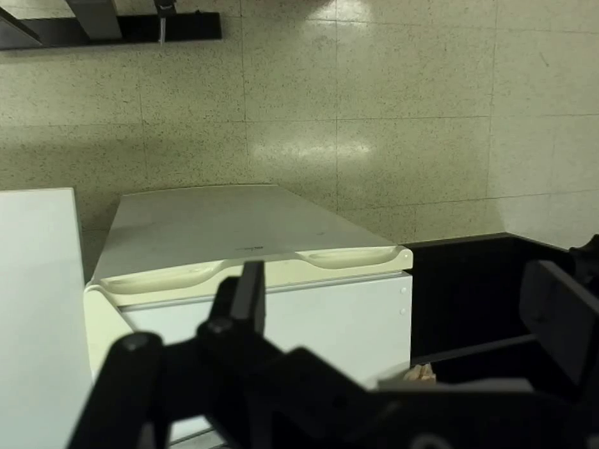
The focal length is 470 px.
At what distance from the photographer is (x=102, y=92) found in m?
1.367

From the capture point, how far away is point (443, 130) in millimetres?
1700

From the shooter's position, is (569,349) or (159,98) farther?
(159,98)

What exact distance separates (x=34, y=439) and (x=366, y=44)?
4.585 feet

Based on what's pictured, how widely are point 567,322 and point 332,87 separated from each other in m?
1.502

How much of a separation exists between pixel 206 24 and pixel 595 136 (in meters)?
1.584

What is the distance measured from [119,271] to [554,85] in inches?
70.07

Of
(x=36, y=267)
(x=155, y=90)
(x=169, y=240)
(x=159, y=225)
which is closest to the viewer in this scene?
(x=36, y=267)

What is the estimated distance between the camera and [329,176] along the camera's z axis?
1606 mm

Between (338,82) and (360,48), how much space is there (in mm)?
137

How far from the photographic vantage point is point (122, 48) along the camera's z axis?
136.0cm

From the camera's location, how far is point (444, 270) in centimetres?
165.1

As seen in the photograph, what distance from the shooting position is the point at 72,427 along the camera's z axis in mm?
788

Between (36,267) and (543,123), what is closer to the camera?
(36,267)

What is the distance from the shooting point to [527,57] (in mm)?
1742

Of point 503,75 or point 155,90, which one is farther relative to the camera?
point 503,75

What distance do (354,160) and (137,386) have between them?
5.134 feet

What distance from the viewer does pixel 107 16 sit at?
1096mm

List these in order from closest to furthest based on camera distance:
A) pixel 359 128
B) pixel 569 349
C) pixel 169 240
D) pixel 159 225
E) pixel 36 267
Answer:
pixel 569 349, pixel 36 267, pixel 169 240, pixel 159 225, pixel 359 128

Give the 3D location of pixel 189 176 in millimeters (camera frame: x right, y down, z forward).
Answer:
(-344, -150, 1478)

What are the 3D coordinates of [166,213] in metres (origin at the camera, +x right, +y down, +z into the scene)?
(-0.307, -0.024, 1.090)

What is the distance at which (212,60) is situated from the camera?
4.703ft

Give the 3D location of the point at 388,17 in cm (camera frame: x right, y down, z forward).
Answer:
(29.7, -68.9, 156.4)
